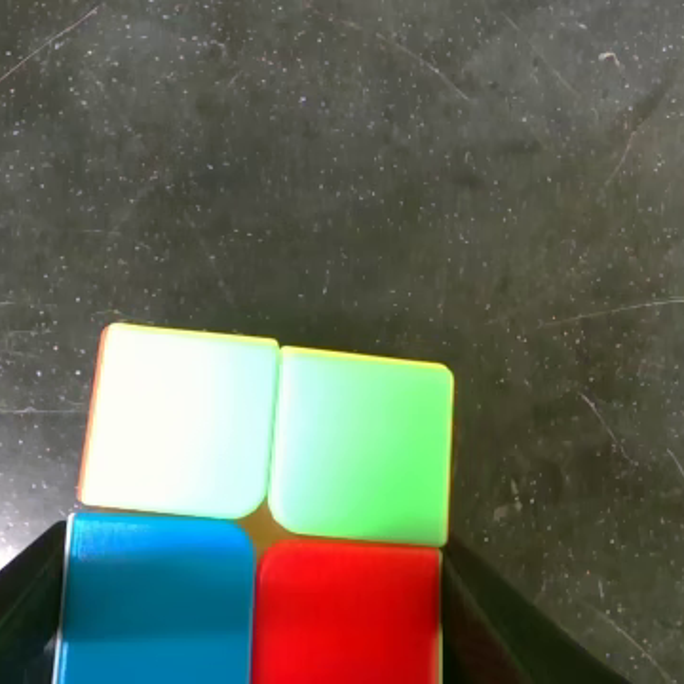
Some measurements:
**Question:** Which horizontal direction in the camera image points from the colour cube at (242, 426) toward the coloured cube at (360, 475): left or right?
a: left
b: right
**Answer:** b

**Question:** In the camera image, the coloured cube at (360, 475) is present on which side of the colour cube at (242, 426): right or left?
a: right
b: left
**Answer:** a

